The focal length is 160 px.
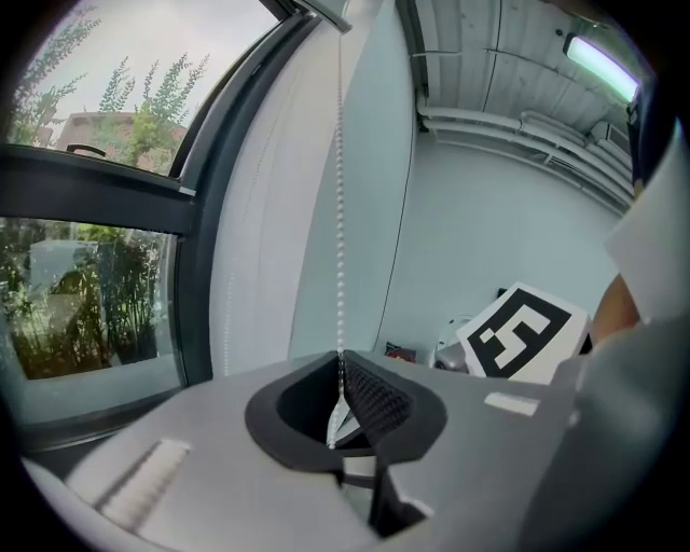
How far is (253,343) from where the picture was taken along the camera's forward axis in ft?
0.730

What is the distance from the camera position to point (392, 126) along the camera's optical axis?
0.393 metres

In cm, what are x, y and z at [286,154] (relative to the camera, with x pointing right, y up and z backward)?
(-8.1, 17.2, -19.6)

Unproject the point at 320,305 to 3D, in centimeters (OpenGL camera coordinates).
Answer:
(-3.0, -4.4, -22.2)

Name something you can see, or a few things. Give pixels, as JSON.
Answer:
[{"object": "white bead cord", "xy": [340, 204]}]

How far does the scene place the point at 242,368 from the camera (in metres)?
0.245

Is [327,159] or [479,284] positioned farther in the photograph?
[479,284]

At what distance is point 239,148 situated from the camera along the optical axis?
0.249 m

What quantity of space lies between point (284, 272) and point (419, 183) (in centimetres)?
182.0

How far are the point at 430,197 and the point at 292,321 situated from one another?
69.67 inches

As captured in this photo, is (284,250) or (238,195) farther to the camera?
(238,195)

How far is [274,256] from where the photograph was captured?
0.653ft

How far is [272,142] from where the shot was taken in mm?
214

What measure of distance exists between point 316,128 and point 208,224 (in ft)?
0.826

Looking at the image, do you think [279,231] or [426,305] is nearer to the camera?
[279,231]

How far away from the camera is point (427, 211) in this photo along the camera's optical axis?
1435 millimetres

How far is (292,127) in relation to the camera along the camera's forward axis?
195 mm

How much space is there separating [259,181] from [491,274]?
1750 mm
